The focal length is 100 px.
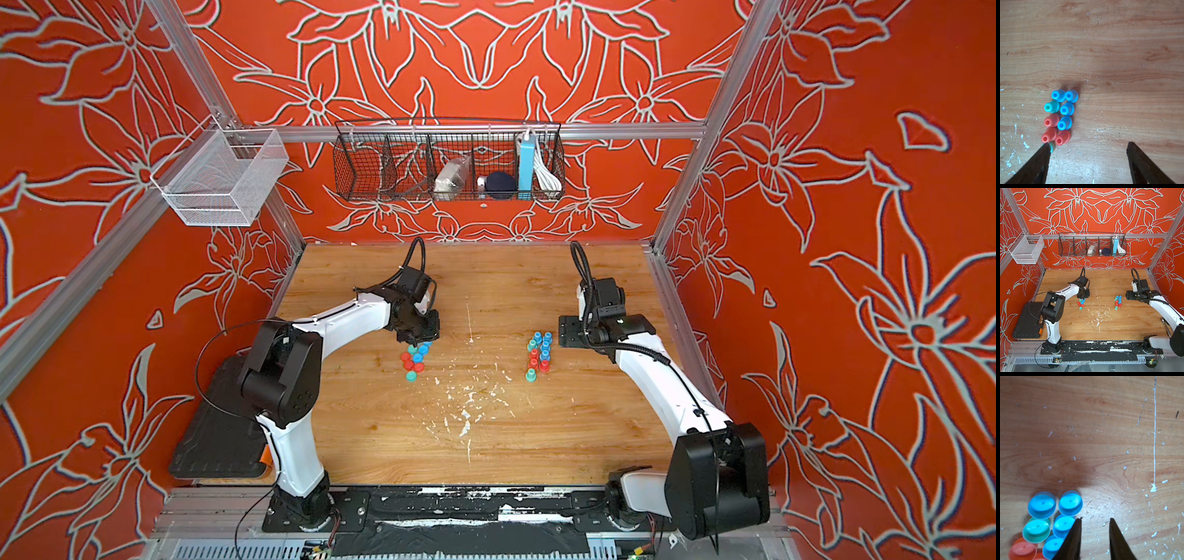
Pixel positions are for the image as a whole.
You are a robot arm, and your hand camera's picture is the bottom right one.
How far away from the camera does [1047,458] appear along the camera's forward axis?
0.107 meters

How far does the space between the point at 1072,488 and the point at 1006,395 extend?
100mm

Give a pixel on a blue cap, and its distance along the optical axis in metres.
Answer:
[1063,526], 0.123 metres

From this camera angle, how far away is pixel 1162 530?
171mm

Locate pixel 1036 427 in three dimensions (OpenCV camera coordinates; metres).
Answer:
(-0.053, -0.036, 0.099)

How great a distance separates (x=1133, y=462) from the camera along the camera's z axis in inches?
5.20

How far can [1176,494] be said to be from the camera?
0.536 feet

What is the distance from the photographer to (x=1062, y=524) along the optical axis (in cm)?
12.2

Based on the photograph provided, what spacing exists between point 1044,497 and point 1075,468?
0.140ft

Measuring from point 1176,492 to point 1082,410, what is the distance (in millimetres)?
178

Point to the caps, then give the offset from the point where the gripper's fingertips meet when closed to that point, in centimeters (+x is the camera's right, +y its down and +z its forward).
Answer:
(1047, 519), offset (-5.2, 0.5, 2.1)

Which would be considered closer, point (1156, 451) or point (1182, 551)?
point (1156, 451)

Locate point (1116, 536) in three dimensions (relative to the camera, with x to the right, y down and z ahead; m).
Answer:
(0.018, 0.045, 0.073)

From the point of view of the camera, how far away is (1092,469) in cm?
12.0

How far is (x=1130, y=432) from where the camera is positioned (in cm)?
12.3

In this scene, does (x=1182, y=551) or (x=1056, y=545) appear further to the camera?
(x=1182, y=551)

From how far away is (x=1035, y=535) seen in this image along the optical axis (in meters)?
0.116

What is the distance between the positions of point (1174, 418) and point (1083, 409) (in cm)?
12.2

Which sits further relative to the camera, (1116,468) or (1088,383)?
(1116,468)
